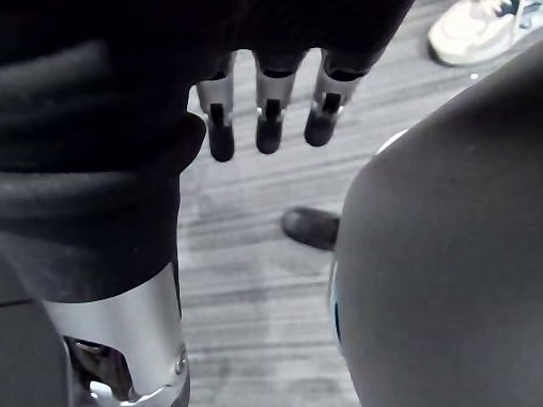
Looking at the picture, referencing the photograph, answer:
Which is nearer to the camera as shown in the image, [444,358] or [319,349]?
[444,358]

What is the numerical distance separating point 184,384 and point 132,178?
75 mm

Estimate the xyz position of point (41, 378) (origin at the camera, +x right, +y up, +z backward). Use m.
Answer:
(-0.291, -0.222, -0.399)

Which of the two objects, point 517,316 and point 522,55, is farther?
point 522,55

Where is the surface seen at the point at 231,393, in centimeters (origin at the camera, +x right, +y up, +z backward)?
(-7.6, -36.2, -61.8)

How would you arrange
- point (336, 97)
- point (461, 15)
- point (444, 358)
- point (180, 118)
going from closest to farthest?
point (180, 118) < point (444, 358) < point (336, 97) < point (461, 15)

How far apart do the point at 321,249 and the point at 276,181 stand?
15.9 cm

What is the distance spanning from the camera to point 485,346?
3.92 inches

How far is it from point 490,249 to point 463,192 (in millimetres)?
21

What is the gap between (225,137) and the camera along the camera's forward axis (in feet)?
0.52

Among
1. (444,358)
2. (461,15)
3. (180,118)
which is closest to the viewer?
(180,118)

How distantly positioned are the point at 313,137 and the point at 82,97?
0.18 m

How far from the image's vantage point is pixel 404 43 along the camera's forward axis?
0.62 metres

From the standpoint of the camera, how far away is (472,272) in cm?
10.6

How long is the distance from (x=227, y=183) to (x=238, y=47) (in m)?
0.59

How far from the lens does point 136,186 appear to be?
60 millimetres

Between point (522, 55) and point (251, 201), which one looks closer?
point (522, 55)

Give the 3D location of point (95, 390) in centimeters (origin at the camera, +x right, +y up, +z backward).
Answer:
(-4.4, -4.7, -8.0)

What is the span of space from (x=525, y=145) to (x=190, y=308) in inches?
25.78

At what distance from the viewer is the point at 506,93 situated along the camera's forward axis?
109 mm

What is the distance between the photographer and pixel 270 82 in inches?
4.91

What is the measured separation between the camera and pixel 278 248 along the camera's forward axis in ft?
2.05

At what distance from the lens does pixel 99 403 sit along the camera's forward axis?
0.08 meters
